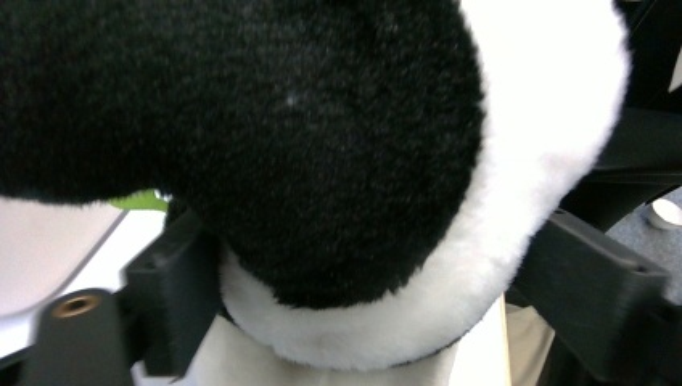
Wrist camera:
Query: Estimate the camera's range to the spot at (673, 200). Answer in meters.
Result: Around 1.319 m
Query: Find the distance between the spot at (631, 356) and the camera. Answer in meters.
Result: Around 0.065 m
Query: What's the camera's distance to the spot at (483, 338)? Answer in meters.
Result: Around 0.237 m
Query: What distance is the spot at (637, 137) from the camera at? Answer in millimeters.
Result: Around 344 mm
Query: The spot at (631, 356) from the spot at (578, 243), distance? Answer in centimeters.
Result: Around 2.2 cm
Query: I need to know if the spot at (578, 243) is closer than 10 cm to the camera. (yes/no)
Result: Yes
